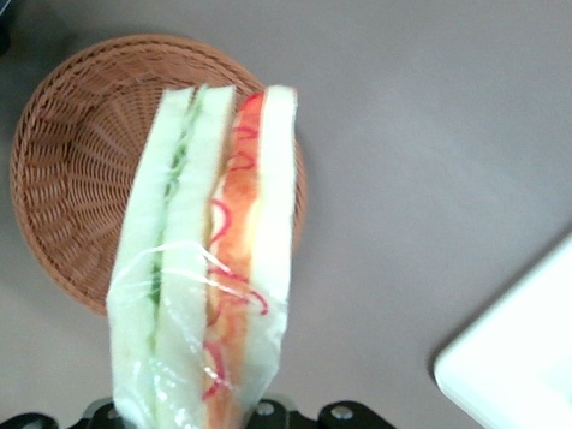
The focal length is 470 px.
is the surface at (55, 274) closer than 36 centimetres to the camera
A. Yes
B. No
B. No
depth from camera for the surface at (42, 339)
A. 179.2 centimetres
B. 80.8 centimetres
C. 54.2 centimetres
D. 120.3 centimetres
C. 54.2 centimetres
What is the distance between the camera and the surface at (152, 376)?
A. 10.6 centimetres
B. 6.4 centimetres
A. 10.6 centimetres
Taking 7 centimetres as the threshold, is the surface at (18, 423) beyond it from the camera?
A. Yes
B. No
A. Yes
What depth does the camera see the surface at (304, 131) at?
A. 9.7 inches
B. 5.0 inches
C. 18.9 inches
C. 18.9 inches
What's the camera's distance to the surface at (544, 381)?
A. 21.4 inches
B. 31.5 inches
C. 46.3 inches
A. 21.4 inches
